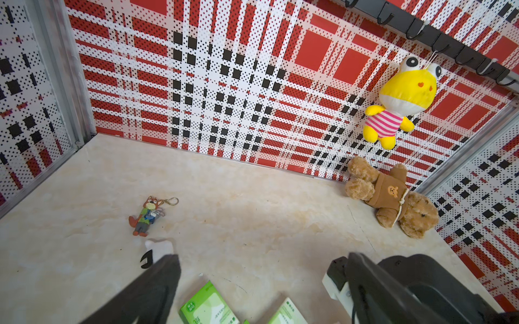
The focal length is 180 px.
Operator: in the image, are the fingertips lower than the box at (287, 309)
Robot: no
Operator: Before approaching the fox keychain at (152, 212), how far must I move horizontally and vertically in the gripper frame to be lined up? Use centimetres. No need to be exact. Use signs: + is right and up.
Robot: -22, -16
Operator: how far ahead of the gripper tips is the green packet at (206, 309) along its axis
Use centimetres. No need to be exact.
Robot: 8
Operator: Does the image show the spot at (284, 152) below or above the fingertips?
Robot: above
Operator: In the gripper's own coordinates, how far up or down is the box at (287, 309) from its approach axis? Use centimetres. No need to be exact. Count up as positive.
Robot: -26
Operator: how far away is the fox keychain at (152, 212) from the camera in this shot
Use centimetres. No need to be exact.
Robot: 36
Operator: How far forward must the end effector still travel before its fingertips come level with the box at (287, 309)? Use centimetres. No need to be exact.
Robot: 10
